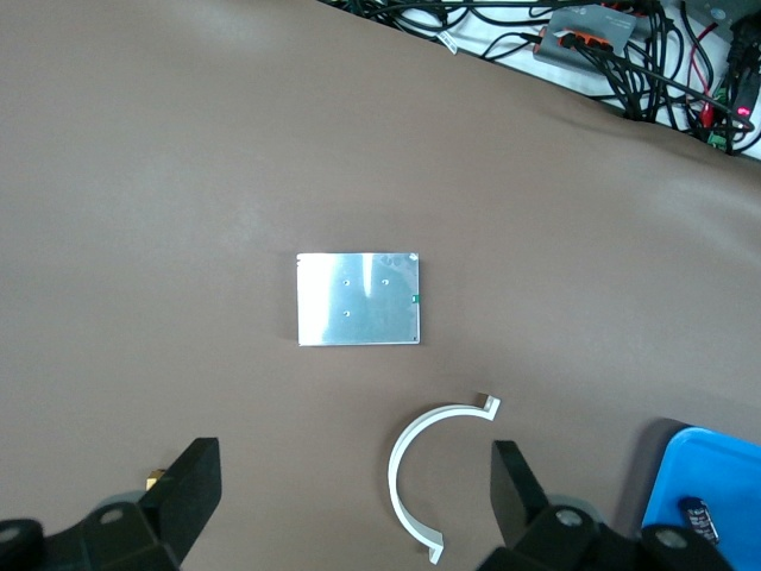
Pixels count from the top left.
how far away is the white curved clip from the camera in this shot

Somewhere near 52.1 cm.

Find the left/right offset of the white curved clip relative to the tips of the gripper.

Looks like 6.4 cm to the right.

